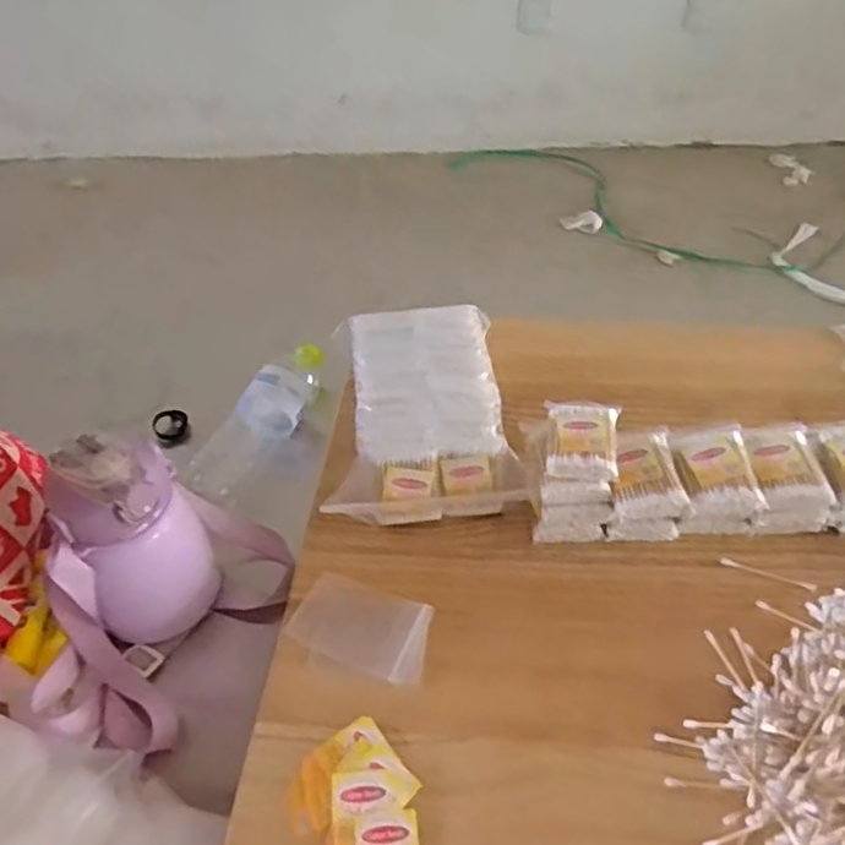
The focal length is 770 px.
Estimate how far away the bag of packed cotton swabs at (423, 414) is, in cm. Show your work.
Edges: (424, 307), (424, 521)
Real span ~ 19.4 cm
Apparent span = 521 - 307 = 214 px
Distance from the camera = focal length * real span / apparent span = 770 * 19.4 / 214 = 69.8 cm
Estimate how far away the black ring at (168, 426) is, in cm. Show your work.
Edges: (151, 426), (190, 426)
Real span ~ 4.2 cm
Apparent span = 190 - 151 = 39 px
Distance from the camera = focal length * real span / apparent span = 770 * 4.2 / 39 = 82.9 cm
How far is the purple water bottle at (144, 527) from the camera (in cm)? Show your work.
Edges: (84, 435), (178, 636)
Real span ~ 17.5 cm
Apparent span = sqrt((178 - 84)**2 + (636 - 435)**2) = 222 px
Distance from the camera = focal length * real span / apparent span = 770 * 17.5 / 222 = 60.7 cm
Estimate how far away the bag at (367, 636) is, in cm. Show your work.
Edges: (288, 619), (424, 662)
Real span ~ 10.7 cm
Apparent span = sqrt((424 - 288)**2 + (662 - 619)**2) = 143 px
Distance from the camera = focal length * real span / apparent span = 770 * 10.7 / 143 = 57.6 cm
